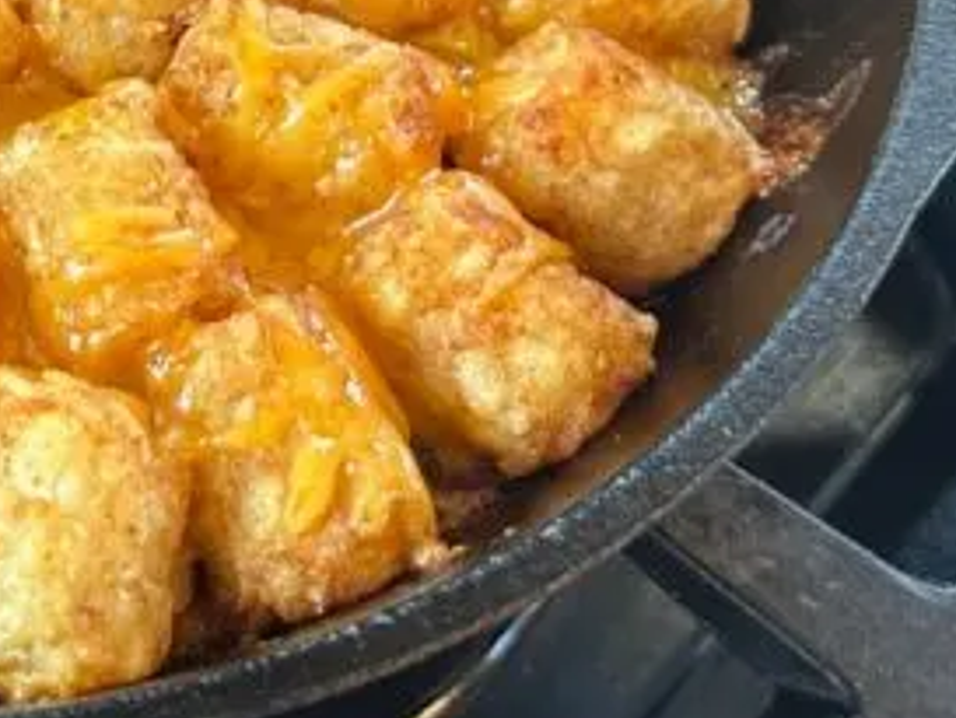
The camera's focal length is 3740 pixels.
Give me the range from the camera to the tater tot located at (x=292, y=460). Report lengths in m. Approx. 0.419 meters.
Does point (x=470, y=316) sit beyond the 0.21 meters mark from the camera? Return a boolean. True
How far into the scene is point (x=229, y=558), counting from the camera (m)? Approx. 0.425 meters.
